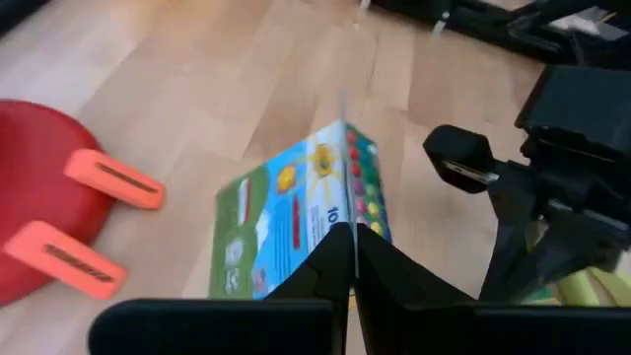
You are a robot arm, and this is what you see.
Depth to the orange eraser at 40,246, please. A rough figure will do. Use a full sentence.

From where the picture was taken, the orange eraser at 40,246 is about 0.17 metres away.

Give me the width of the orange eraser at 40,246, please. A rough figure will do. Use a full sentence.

To fit around the orange eraser at 40,246, the fingers should spread 0.02 metres.

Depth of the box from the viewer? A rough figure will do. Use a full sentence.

The box sits 0.13 metres from the camera.

